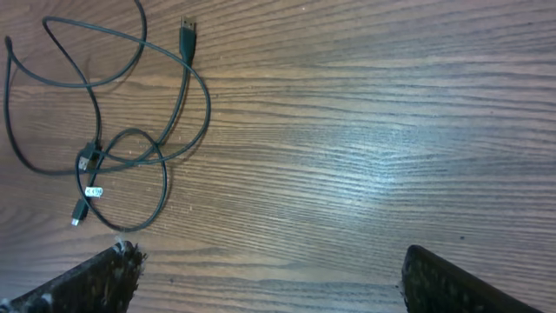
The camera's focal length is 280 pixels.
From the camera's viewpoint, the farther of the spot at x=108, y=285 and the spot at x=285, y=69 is the spot at x=285, y=69.
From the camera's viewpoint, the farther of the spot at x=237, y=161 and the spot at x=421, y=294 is the spot at x=237, y=161.
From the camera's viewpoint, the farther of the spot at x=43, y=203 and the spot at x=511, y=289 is the spot at x=43, y=203.
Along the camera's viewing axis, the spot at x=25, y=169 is 35.6cm out.
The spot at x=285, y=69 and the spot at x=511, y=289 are 22.2cm apart.
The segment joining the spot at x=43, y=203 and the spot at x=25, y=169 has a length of 6.0cm.
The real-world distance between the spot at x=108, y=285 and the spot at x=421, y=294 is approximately 9.2cm.
